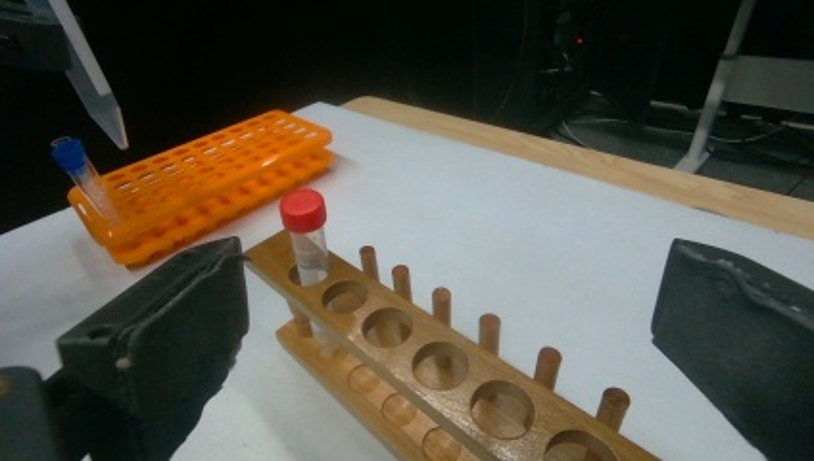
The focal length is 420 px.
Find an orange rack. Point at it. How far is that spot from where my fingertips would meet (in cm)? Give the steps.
Where the fingertips would meet: pixel (439, 254), depth ≈ 11.2 cm
Orange rack: pixel (212, 173), depth ≈ 40.7 cm
Ahead = object depth − fingertip depth = 40.7 − 11.2 = 29.5 cm
Right of the fingertips ≈ -19.9 cm
Down from the fingertips ≈ -6.1 cm
Straight-line distance = √(ahead² + right² + down²) = √(29.5² + (-19.9)² + (-6.1)²) = 36.1 cm
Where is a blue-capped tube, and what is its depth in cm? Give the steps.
Location: (79, 177)
Opposite edges: (61, 138), (103, 218)
Span in pixels = √((103 − 61)² + (218 − 138)²) = 90 px
Real span ≈ 6.7 cm
Depth = focal length × real span ÷ span in pixels = 420 × 6.7 ÷ 90 = 31.3 cm
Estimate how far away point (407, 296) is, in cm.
23.8
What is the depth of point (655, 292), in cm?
29.4
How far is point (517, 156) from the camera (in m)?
0.510
